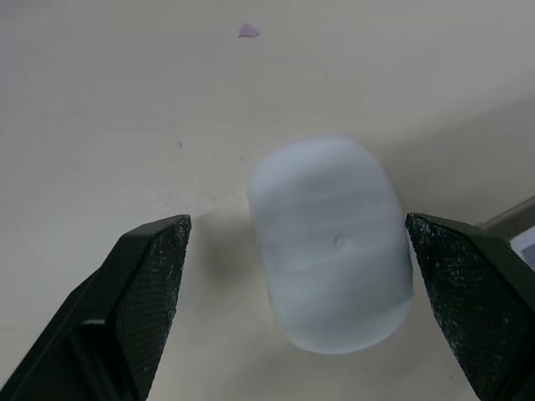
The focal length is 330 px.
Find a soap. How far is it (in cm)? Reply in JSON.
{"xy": [328, 216], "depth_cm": 9.0}
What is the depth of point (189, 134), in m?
0.119
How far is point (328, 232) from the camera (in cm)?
8.9
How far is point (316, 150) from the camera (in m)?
0.097
